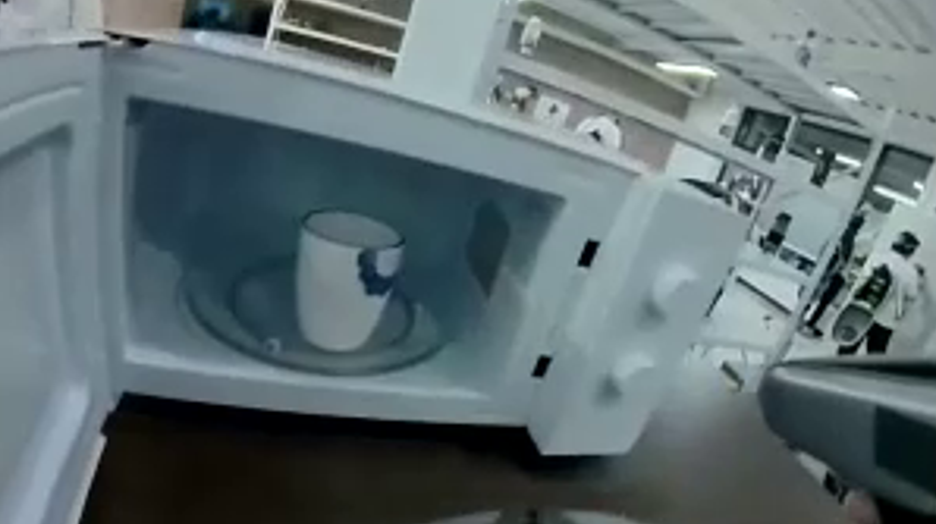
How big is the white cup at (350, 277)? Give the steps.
Actual size ≈ 10.5 cm
Edge pixels: (350, 214), (350, 352)
Size in the image = 352 - 214 = 138 px
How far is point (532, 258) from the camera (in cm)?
34.4
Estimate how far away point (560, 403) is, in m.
0.36
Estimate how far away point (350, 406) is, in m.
0.33
